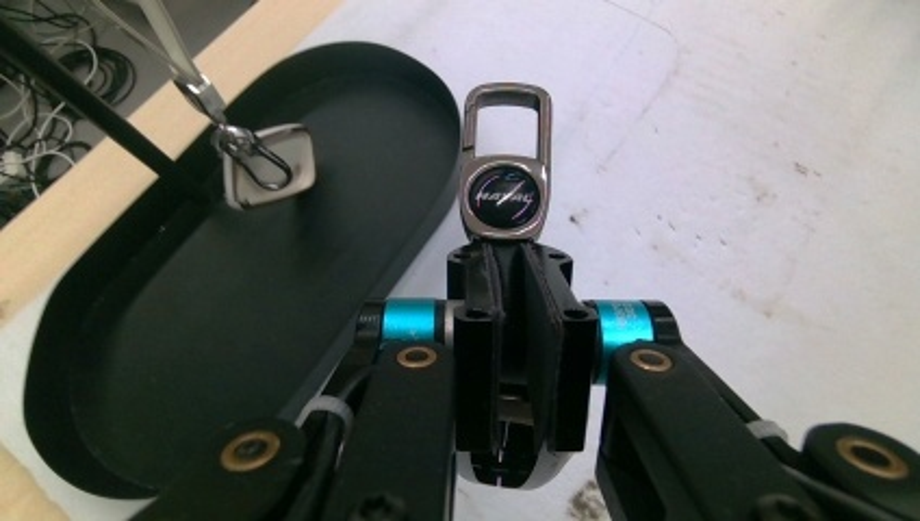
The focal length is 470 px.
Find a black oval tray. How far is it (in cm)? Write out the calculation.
Location: (163, 359)
Edges: (57, 471), (439, 78)
Size in pixels = sqrt((439 - 57)**2 + (471 - 78)**2) = 548 px
True size ~ 29.7 cm
Distance = focal length * true size / size in pixels = 470 * 29.7 / 548 = 25.5 cm
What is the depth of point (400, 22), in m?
0.355
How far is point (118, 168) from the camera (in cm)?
34.8
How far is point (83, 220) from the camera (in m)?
0.335
